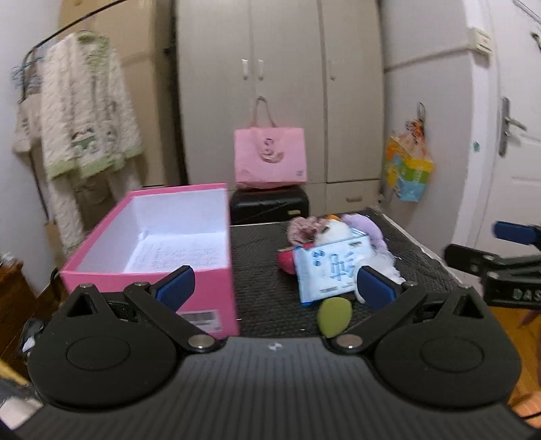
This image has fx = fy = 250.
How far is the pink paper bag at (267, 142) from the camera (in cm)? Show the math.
Physical size ≈ 31.2 cm
Edge pixels: (234, 144), (304, 140)
Size in the image = √((304 − 234)² + (144 − 140)²) = 70 px
Distance = focal length × physical size ÷ size in the image = 250 × 31.2 ÷ 70 = 111.4 cm
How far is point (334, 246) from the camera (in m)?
0.353
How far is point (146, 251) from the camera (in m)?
0.447
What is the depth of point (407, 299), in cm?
7.9
